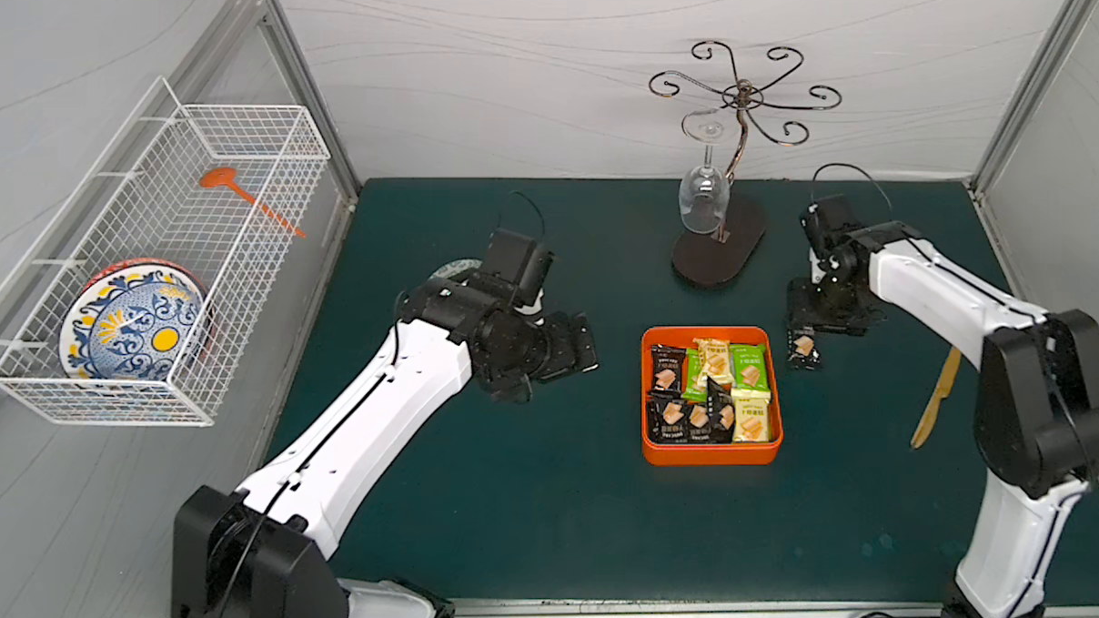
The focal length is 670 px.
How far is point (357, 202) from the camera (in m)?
1.238
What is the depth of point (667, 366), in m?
0.978
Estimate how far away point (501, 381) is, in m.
0.737
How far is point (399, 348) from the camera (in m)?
0.518
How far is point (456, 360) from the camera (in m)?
0.534
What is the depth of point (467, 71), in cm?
108.2
